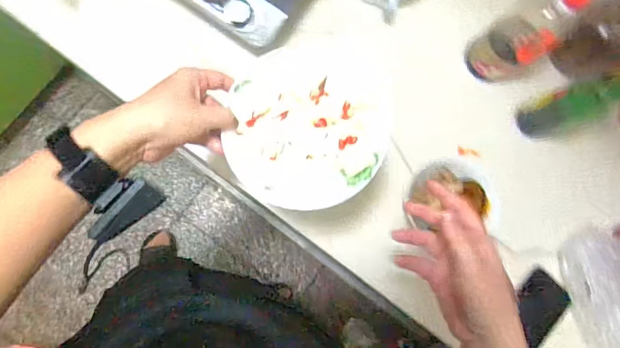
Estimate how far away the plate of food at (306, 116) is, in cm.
44.9
